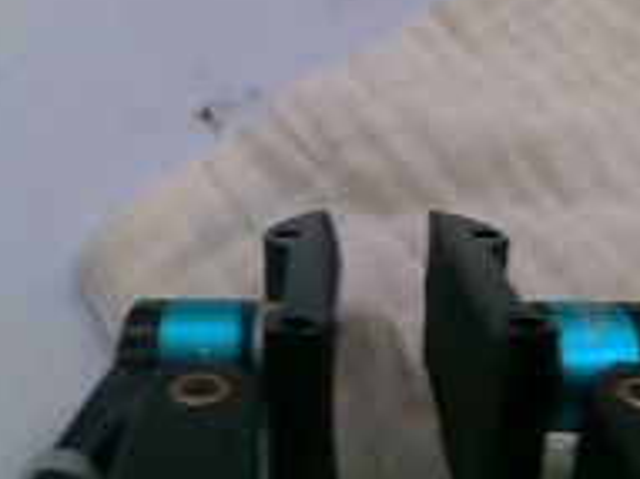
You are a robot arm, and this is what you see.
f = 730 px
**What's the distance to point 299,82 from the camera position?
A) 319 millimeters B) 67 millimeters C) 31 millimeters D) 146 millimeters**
D

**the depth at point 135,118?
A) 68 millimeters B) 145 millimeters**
B

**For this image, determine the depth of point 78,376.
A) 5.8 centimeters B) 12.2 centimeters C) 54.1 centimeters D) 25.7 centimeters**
B

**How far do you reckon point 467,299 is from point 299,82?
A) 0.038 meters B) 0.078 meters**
B

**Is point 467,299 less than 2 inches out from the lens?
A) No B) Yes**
A

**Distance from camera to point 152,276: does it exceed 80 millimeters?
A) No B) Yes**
B

